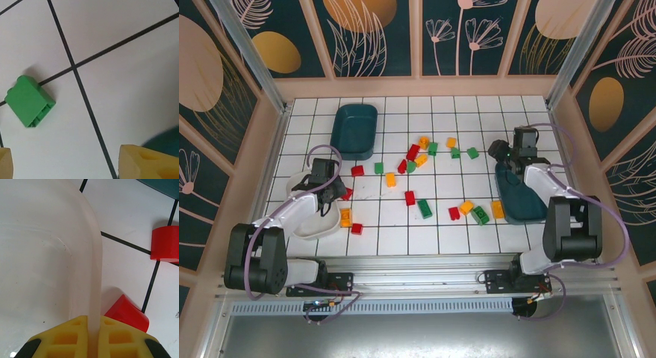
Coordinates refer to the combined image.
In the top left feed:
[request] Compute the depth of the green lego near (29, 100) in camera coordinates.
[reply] 21.4 centimeters
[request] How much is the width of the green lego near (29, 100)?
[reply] 4.1 centimeters
